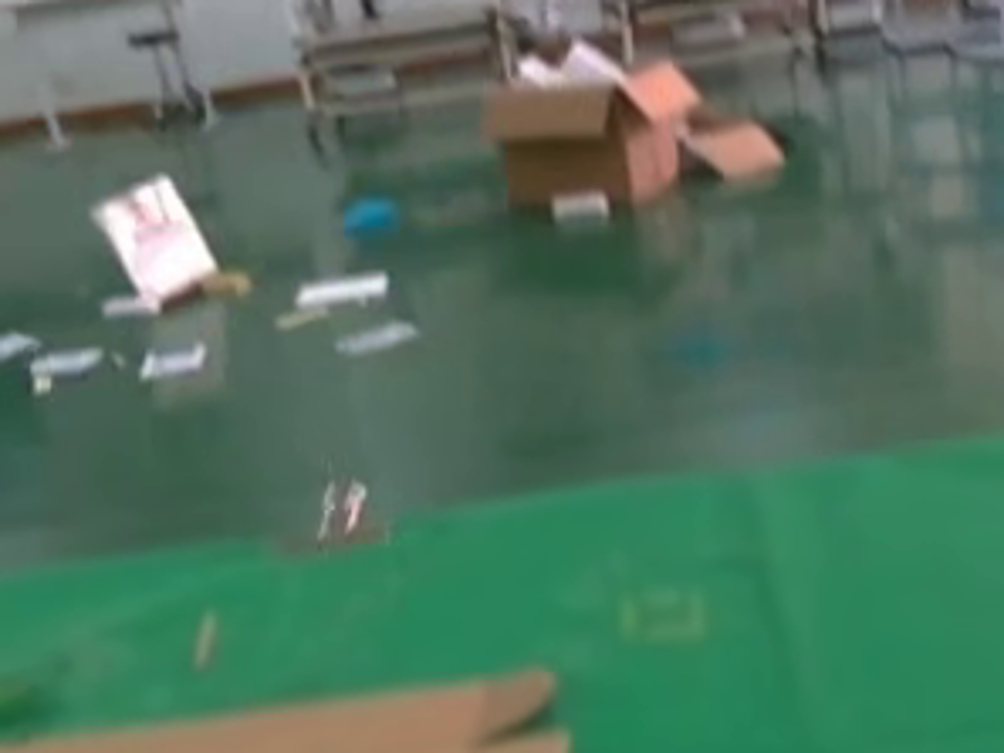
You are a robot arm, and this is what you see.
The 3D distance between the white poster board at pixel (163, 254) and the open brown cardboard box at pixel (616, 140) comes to one thousand four hundred thirty-six millimetres.
